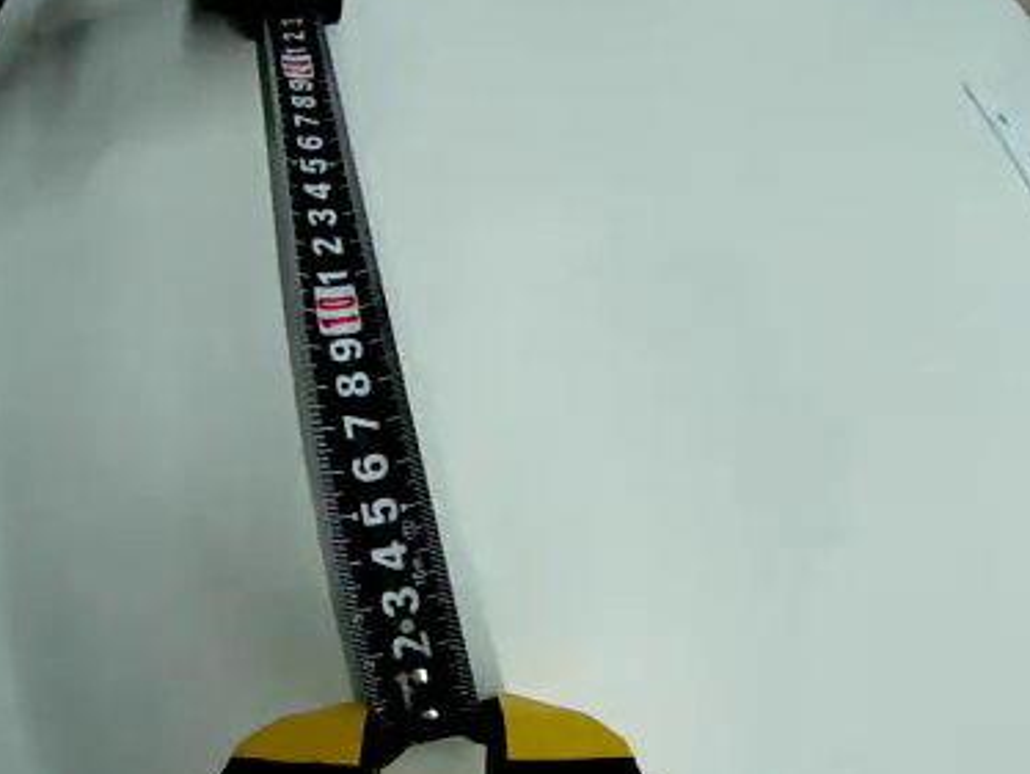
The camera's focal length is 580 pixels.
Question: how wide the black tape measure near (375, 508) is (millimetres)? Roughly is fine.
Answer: 22 mm.

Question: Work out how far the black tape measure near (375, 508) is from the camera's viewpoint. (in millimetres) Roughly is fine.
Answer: 119 mm.

